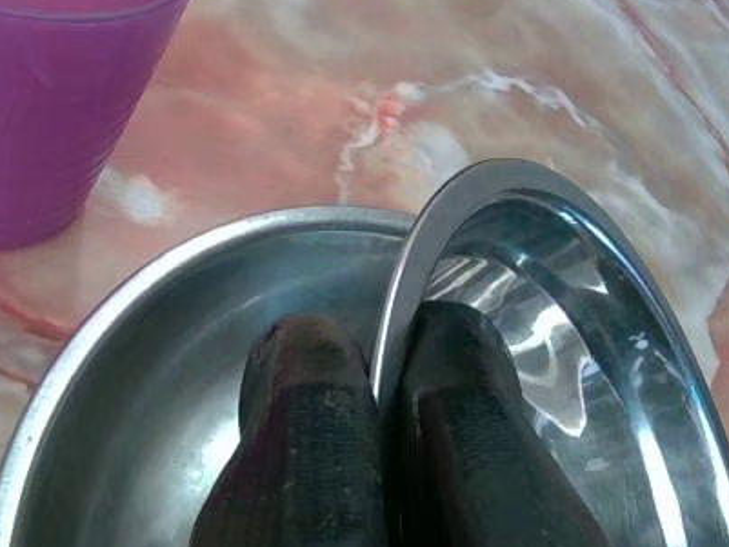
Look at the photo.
**Question:** Could you check if point column 688, row 88 is closer to the camera than 80 centimetres?
**Answer:** Yes.

**Question:** Could you check if point column 199, row 380 is closer to the camera than 10 centimetres?
**Answer:** No.

**Question:** Could you check if point column 48, row 522 is closer to the camera than 24 centimetres?
**Answer:** Yes.

**Question:** Could you check if point column 306, row 427 is closer to the camera than 10 centimetres?
**Answer:** Yes.

**Question:** Could you check if point column 239, row 231 is closer to the camera than 30 centimetres?
**Answer:** Yes.

**Question:** Could you check if point column 351, row 40 is closer to the camera than 40 centimetres?
**Answer:** Yes.

